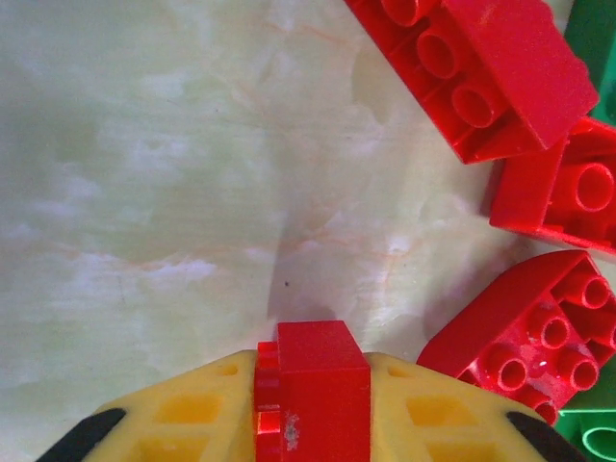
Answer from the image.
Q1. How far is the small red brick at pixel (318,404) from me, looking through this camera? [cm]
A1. 7.7 centimeters

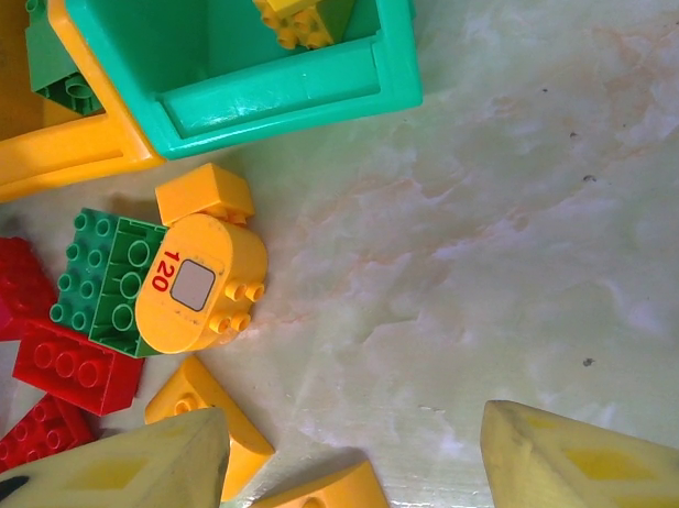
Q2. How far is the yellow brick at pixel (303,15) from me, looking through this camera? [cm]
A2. 18.2 centimeters

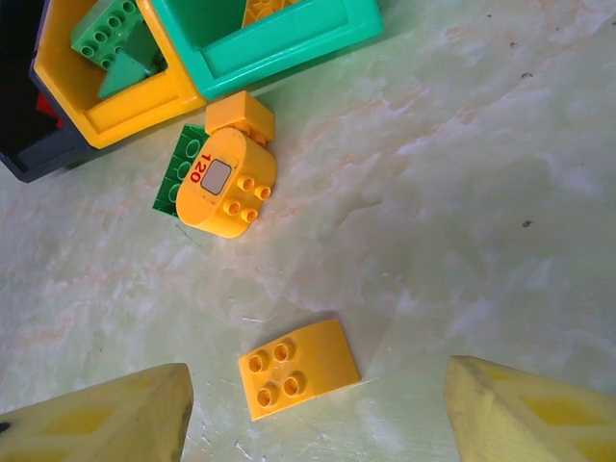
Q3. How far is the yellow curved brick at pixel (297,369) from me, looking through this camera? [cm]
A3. 17.6 centimeters

